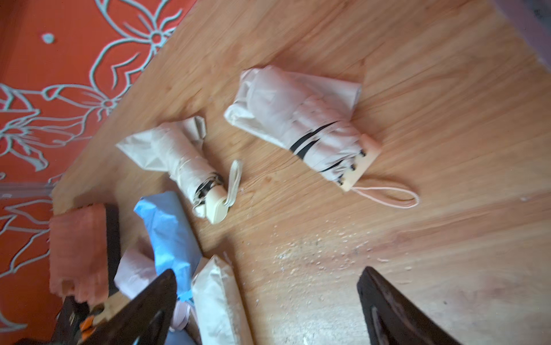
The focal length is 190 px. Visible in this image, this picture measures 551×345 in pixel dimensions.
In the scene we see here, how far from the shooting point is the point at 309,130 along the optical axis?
0.654ft

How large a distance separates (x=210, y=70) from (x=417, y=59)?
0.29 m

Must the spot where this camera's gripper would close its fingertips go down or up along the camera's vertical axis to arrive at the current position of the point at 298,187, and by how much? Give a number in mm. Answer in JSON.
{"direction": "up", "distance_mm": 28}

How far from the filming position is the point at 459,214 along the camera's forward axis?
0.17 m

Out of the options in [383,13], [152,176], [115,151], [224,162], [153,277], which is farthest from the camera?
[115,151]

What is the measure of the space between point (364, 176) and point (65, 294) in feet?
2.38

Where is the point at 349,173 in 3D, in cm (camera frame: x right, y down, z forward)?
(7.7, 0.5, 18.7)

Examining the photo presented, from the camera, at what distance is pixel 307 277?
0.23 m

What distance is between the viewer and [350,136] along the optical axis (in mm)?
184

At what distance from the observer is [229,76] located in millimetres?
309

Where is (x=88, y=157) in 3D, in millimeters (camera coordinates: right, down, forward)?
(-528, -27, 561)

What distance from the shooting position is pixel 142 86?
43.4cm

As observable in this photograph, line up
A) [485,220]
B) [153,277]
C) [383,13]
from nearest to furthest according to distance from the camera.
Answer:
1. [485,220]
2. [383,13]
3. [153,277]

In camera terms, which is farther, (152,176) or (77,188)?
(77,188)

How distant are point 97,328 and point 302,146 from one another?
0.67 meters

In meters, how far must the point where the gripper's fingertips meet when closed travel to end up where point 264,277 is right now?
0.19

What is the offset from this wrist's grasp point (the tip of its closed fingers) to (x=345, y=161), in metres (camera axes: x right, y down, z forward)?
(0.073, -0.057, 0.090)

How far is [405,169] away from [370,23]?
0.15 metres

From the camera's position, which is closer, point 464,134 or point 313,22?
point 464,134

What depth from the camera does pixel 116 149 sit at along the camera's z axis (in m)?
0.48

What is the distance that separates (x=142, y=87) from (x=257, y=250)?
0.42m

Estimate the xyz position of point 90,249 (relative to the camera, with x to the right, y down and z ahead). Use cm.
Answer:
(-38.5, 16.2, 41.4)

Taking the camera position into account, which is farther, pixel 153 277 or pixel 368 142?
pixel 153 277

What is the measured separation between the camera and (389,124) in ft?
0.65

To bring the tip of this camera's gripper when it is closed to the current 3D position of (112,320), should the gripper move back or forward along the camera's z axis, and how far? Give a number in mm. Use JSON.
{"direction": "back", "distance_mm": 32}

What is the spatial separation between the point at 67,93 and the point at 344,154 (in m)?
0.62

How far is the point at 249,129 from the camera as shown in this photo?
0.27 metres
